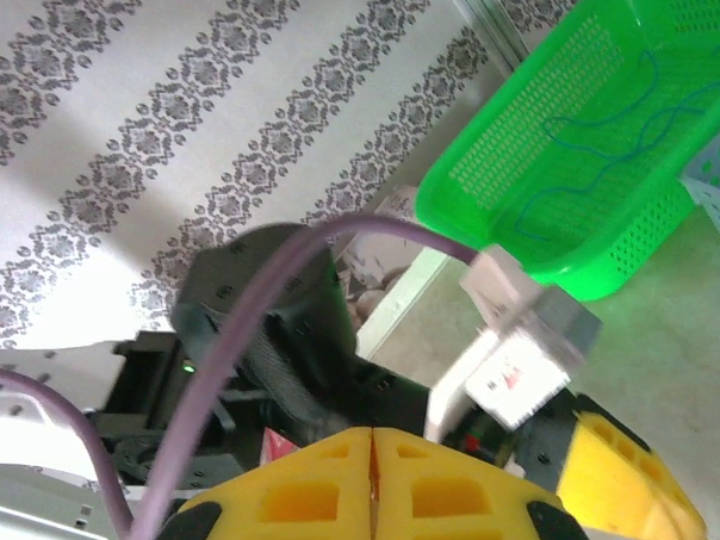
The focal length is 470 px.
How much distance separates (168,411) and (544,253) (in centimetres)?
38.6

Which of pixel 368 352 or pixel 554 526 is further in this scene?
pixel 368 352

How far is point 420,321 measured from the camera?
55.7cm

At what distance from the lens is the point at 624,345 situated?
36.8 cm

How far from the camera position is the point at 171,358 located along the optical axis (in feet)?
0.811

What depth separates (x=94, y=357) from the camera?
0.251 metres

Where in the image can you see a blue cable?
(627, 156)

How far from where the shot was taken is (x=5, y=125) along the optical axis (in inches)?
21.84

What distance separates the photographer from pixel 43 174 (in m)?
0.584

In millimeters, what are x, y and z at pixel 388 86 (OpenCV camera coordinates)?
(43, -281, 721)

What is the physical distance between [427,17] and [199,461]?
2.312 ft

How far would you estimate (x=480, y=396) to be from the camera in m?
0.173

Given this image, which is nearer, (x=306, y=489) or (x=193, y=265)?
(x=306, y=489)

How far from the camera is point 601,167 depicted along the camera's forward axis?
490mm

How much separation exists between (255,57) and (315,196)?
0.210m

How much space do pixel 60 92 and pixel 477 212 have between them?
20.53 inches

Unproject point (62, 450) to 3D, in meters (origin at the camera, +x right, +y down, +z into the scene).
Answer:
(-0.145, 0.088, 0.227)
